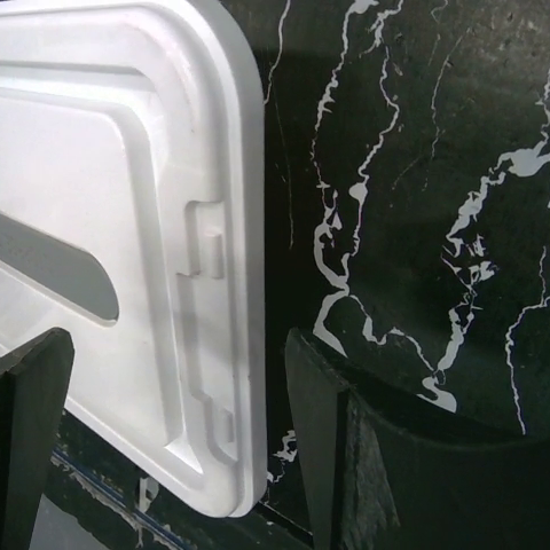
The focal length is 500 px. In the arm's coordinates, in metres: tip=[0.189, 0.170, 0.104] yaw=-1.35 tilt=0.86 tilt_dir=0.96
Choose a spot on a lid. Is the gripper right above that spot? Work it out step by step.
Lid: pixel (77, 108)
Going straight down, the gripper lands at: (210, 321)
Error right in the image ≈ -0.065 m
Error up in the image ≈ 0.069 m
Image right, in the arm's axes = (cos(yaw), sin(yaw)) = (cos(-1.35), sin(-1.35)) = (0.219, -0.976)
Image up, in the arm's axes = (-sin(yaw), cos(yaw)) = (0.976, 0.219)
Move = error right × image right + error up × image up = -0.065 × (0.219, -0.976) + 0.069 × (0.976, 0.219) = (0.053, 0.079) m
Goal = tip + move = (0.189, 0.170) + (0.053, 0.079) = (0.242, 0.249) m
Length of the move = √(0.053² + 0.079²) = 0.095 m
Lined up (within 0.02 m)? 0.095 ≥ 0.02, so no
